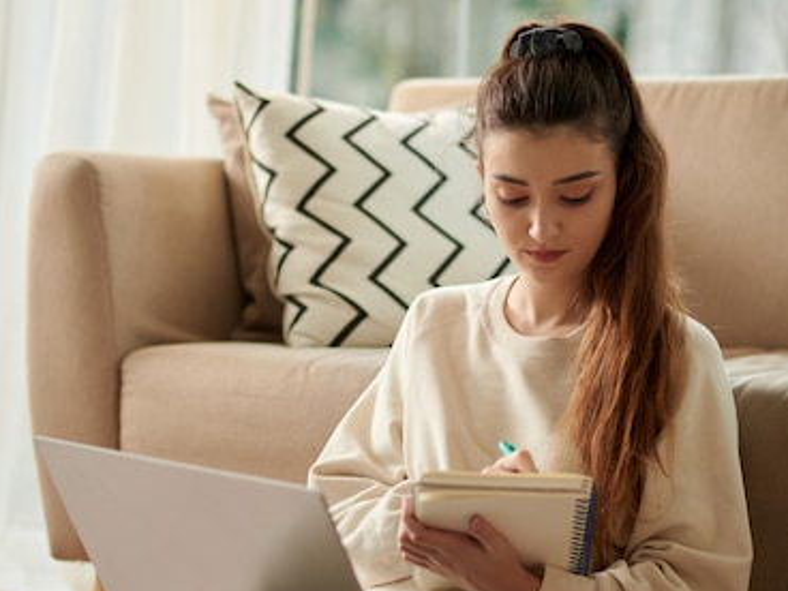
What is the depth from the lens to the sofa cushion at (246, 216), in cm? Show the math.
Edges: (228, 99), (265, 338)
Actual size across the view ≈ 33.4 cm
Size in pixels = √((265 - 228)² + (338 - 99)²) = 242 px
Focal length ≈ 2180 px
Depth = focal length × actual size / size in pixels = 2180 × 33.4 / 242 = 300.9 cm
